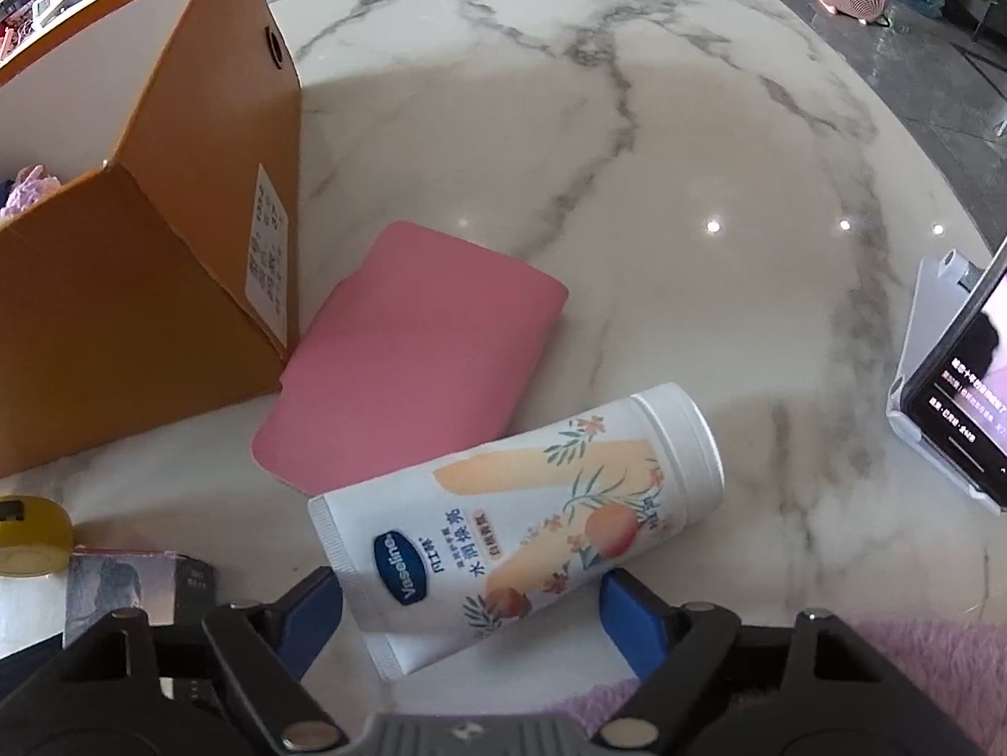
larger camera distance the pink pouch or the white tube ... The pink pouch
